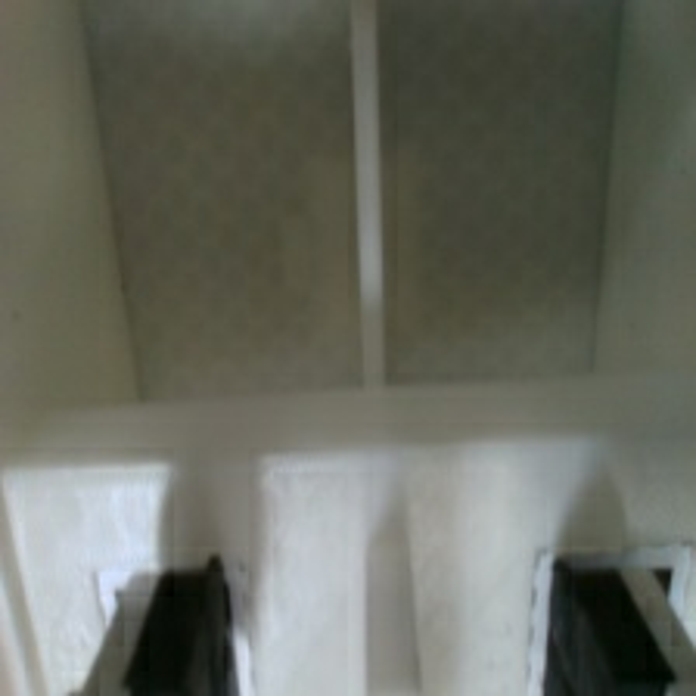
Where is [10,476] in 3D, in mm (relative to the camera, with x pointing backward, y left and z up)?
(-81, 56, -12)

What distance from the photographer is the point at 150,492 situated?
8.2 cm

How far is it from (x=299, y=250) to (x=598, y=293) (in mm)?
79

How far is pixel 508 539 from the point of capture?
8.3 centimetres

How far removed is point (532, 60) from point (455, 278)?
34mm

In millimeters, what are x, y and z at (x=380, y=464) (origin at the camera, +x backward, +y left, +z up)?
(-80, -5, -11)

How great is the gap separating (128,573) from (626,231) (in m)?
0.12

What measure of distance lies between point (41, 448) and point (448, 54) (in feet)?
0.31

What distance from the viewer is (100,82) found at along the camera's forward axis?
117 mm

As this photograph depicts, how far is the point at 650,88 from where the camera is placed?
0.12m

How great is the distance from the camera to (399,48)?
115 millimetres

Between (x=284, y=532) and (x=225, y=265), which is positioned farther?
(x=225, y=265)

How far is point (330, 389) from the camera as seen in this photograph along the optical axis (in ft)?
0.45

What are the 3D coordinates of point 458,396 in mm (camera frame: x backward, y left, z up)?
(-85, -18, -5)

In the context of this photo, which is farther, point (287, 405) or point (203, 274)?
point (203, 274)

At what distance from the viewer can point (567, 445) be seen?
79 mm

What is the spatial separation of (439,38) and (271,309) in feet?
0.19

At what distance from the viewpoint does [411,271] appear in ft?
0.42

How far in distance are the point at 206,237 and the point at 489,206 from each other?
0.07 metres

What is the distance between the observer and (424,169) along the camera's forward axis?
4.80 inches
